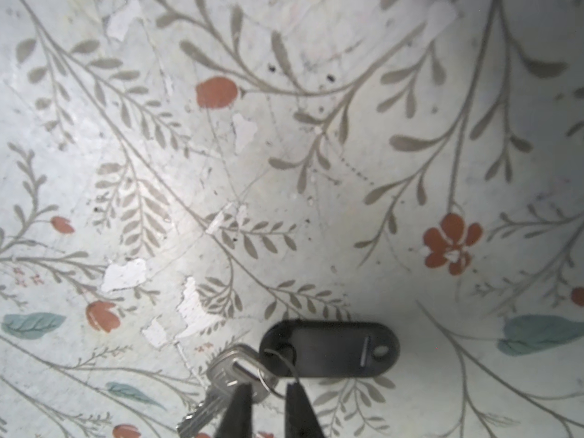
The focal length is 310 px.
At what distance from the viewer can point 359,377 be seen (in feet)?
0.38

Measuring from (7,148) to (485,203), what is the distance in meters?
0.14

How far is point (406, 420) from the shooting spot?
0.13 m

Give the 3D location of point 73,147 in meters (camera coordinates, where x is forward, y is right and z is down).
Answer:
(0.082, -0.060, -0.018)

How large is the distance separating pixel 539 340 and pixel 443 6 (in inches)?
4.21

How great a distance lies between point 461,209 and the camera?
95 mm

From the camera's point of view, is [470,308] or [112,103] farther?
[470,308]

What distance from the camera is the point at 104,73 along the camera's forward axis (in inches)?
2.99

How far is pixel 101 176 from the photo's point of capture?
0.279ft

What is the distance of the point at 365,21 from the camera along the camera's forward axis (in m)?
0.08

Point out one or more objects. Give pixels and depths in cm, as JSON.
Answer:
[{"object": "black oval tag", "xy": [327, 349], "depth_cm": 10.9}]

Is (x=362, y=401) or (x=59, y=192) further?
(x=362, y=401)

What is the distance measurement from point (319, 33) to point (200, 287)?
0.251 ft

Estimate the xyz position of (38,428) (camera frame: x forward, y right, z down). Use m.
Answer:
(0.121, -0.106, 0.082)

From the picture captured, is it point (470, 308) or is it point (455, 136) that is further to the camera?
point (470, 308)

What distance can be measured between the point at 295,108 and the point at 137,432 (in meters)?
0.14

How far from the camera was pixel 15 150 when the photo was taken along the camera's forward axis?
81mm

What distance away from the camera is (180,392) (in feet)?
0.38
